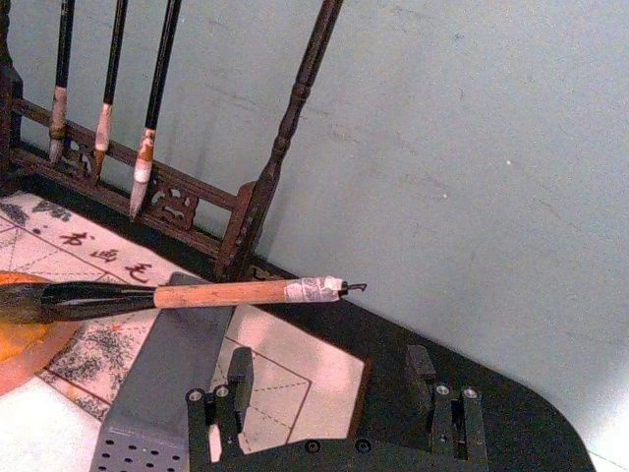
distance camera point [72, 324]
[A] 267mm
[B] 176mm
[C] 405mm
[D] 615mm
=> A
Tell me how far into the scene point [609, 378] sits, measured from the camera.
[A] 135mm
[B] 406mm
[C] 704mm
[D] 234mm
=> B
Camera-to-point [245, 20] range?
[A] 1583mm
[B] 376mm
[C] 771mm
[D] 3249mm
=> B
Camera distance of point [217, 58]?
[A] 396mm
[B] 747mm
[C] 1409mm
[D] 210mm
=> A
depth of point [578, 23]
[A] 65mm
[B] 30mm
[C] 307mm
[D] 141mm
=> C
Is point [64, 321] less than 150mm away from where the picture was taken?
[A] No
[B] Yes
=> A
